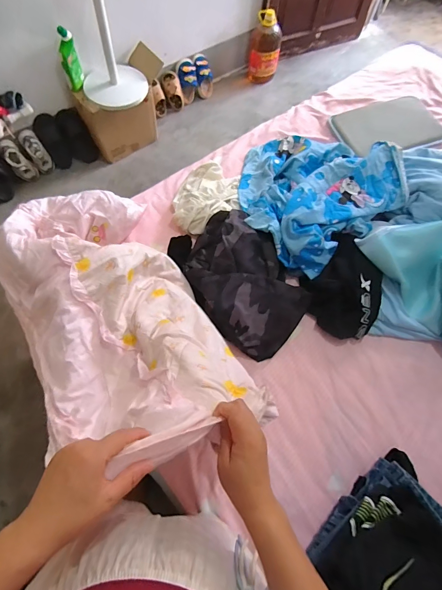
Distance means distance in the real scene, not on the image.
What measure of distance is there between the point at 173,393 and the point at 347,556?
16.69 inches

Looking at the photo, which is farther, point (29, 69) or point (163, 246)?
point (29, 69)

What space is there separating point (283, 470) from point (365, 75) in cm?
149.7

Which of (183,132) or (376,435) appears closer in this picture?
(376,435)

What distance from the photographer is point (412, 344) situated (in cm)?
88.2

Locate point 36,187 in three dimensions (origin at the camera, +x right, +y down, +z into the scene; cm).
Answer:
(-93.8, -54.4, 169.4)

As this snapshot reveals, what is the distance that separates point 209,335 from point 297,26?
2.285m

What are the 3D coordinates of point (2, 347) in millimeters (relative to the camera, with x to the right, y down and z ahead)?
(-943, 227, 1438)

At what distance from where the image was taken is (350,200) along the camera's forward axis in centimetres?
92.4

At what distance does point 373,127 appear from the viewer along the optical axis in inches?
46.36

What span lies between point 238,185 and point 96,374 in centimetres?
66.0

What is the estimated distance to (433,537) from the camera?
0.571 m

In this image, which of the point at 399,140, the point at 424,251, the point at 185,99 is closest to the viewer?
the point at 424,251

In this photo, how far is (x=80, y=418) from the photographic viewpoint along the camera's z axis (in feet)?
2.121

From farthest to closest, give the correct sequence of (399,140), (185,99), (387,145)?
(185,99) → (399,140) → (387,145)

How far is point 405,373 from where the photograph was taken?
864 millimetres

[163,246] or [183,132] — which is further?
[183,132]

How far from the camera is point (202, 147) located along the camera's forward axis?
1.891m

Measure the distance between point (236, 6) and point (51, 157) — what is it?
1323mm

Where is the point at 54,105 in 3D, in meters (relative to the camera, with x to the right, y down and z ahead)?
(-0.803, -0.915, 1.610)

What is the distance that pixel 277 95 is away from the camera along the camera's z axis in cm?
209.8

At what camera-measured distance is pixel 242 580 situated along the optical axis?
1.252 ft

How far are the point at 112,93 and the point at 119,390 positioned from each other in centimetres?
148.7
